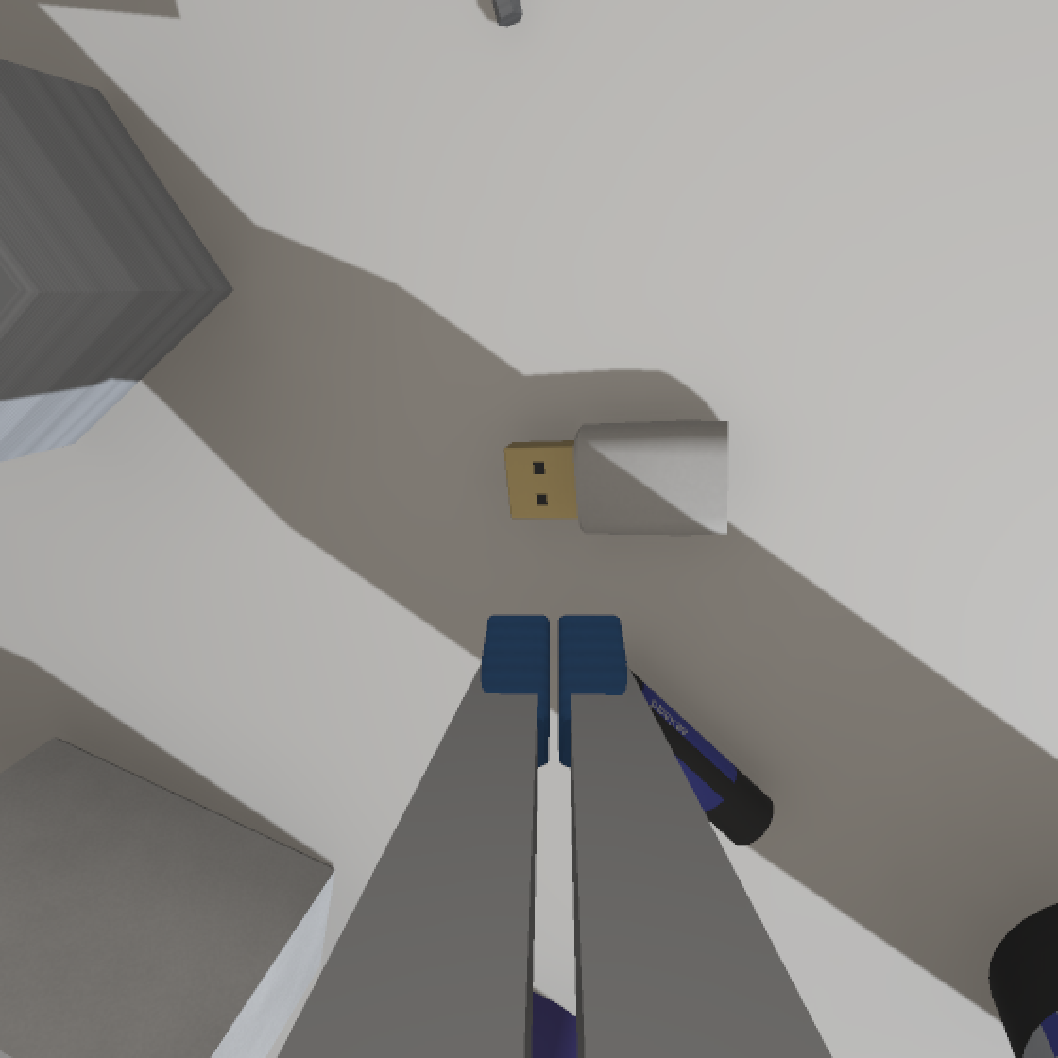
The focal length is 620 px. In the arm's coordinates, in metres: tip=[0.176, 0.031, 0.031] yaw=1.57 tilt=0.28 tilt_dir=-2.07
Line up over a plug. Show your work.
Plug: pixel (626, 478)
Going straight down, the gripper lands at: (594, 554)
Error right in the image: about 0.006 m
Error up in the image: about 0.017 m
Image right, in the arm's axes = (cos(yaw), sin(yaw)) = (cos(1.57), sin(1.57)) = (0.001, 1.000)
Image up, in the arm's axes = (-sin(yaw), cos(yaw)) = (-1.000, 0.001)
Move = error right * image right + error up * image up = 0.006 * (0.001, 1.000) + 0.017 * (-1.000, 0.001) = (-0.017, 0.006) m
New position = tip + move = (0.176, 0.031) + (-0.017, 0.006) = (0.159, 0.037) m
Length of the move = sqrt((-0.017)^2 + 0.006^2) = 0.018 m
Already lined up (within 0.02 m)? 0.018 < 0.02, so yes
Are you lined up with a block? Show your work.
Block: pixel (144, 919)
Going straight down, the gripper lands at: (594, 554)
Error right in the image: about -0.095 m
Error up in the image: about -0.087 m
Image right, in the arm's axes = (cos(yaw), sin(yaw)) = (cos(1.57), sin(1.57)) = (0.001, 1.000)
Image up, in the arm's axes = (-sin(yaw), cos(yaw)) = (-1.000, 0.001)
Move = error right * image right + error up * image up = -0.095 * (0.001, 1.000) + (-0.087) * (-1.000, 0.001) = (0.087, -0.095) m
New position = tip + move = (0.176, 0.031) + (0.087, -0.095) = (0.263, -0.064) m
Length of the move = sqrt(0.087^2 + (-0.095)^2) = 0.129 m
Lined up (within 0.02 m)? 0.129 >= 0.02, so no
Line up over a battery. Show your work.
Battery: pixel (713, 777)
Going straight down, the gripper lands at: (594, 554)
Error right in the image: about 0.023 m
Error up in the image: about -0.036 m
Image right, in the arm's axes = (cos(yaw), sin(yaw)) = (cos(1.57), sin(1.57)) = (0.001, 1.000)
Image up, in the arm's axes = (-sin(yaw), cos(yaw)) = (-1.000, 0.001)
Move = error right * image right + error up * image up = 0.023 * (0.001, 1.000) + (-0.036) * (-1.000, 0.001) = (0.036, 0.023) m
New position = tip + move = (0.176, 0.031) + (0.036, 0.023) = (0.212, 0.054) m
Length of the move = sqrt(0.036^2 + 0.023^2) = 0.043 m
Already lined up (within 0.02 m)? 0.043 >= 0.02, so no
